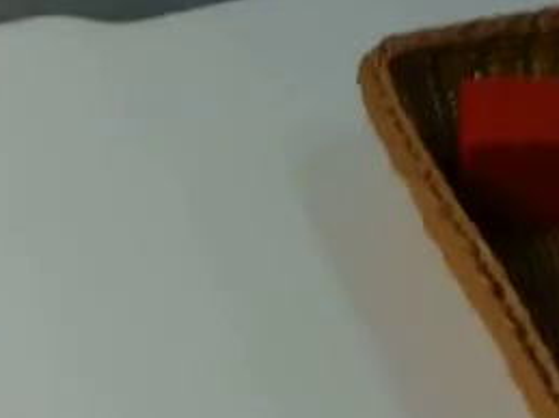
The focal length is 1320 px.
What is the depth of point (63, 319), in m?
0.604
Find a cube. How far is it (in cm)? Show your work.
Location: (521, 147)
Opposite edges: (521, 78), (521, 225)
Apparent size = 225 - 78 = 147 px
Physical size ≈ 6.8 cm
Distance from the camera = focal length * physical size / apparent size = 1320 * 6.8 / 147 = 61.1 cm
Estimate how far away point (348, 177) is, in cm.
66.2
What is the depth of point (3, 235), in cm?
65.2
